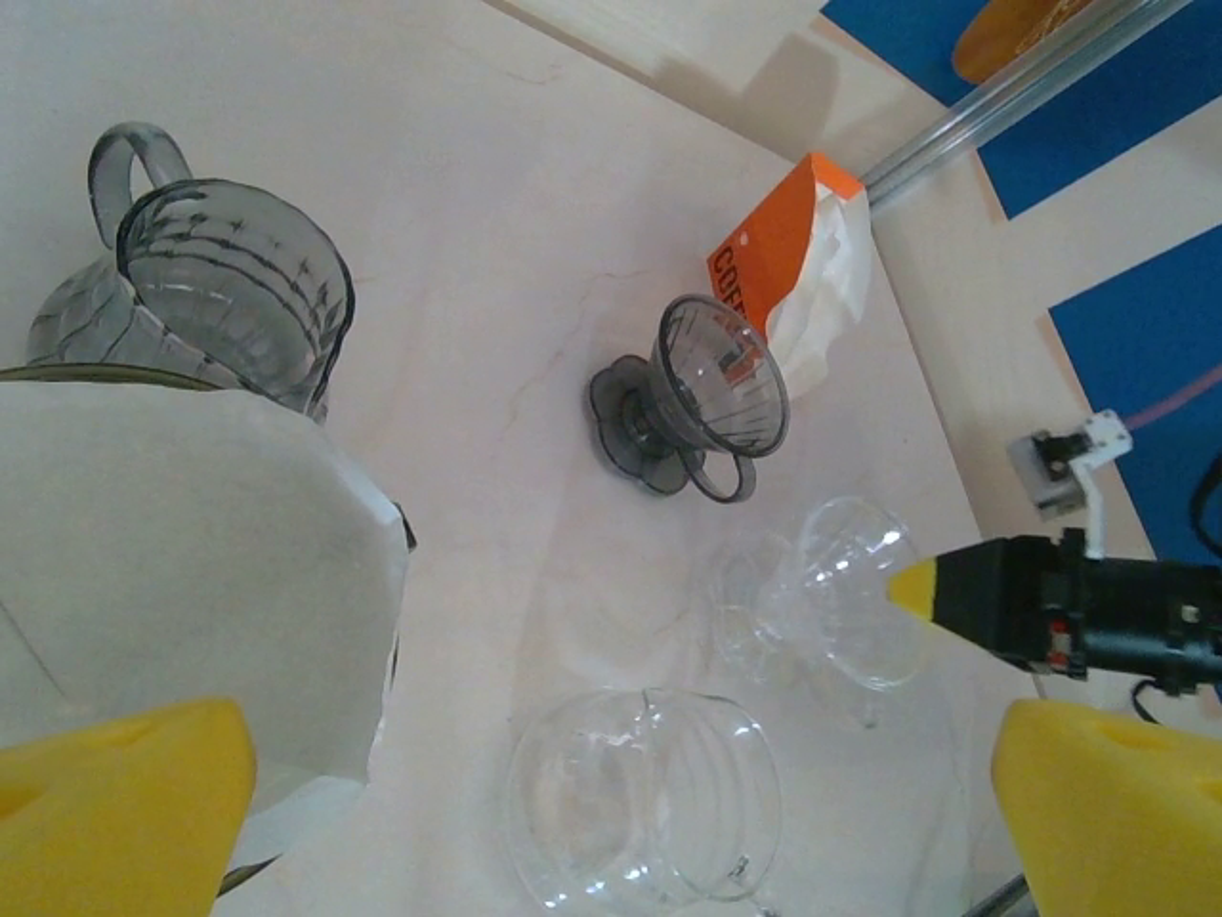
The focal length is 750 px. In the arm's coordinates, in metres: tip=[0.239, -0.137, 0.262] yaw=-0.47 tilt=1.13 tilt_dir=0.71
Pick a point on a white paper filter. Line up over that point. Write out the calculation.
White paper filter: at (191, 554)
Going straight down, the gripper lands at: (382, 797)
Gap right in the picture ≈ -0.040 m
Gap up in the picture ≈ 0.050 m
Picture right, in the arm's axes = (cos(yaw), sin(yaw)) = (cos(-0.47), sin(-0.47)) = (0.892, -0.453)
Picture up, in the arm's axes = (-sin(yaw), cos(yaw)) = (0.453, 0.892)
Move = gap right * picture right + gap up * picture up = -0.040 * (0.892, -0.453) + 0.050 * (0.453, 0.892) = (-0.013, 0.063) m
Target = tip + move = (0.239, -0.137) + (-0.013, 0.063) = (0.226, -0.074) m
Distance to move = sqrt((-0.013)^2 + 0.063^2) = 0.064 m
Already lined up (within 0.02 m)? 0.064 >= 0.02, so no
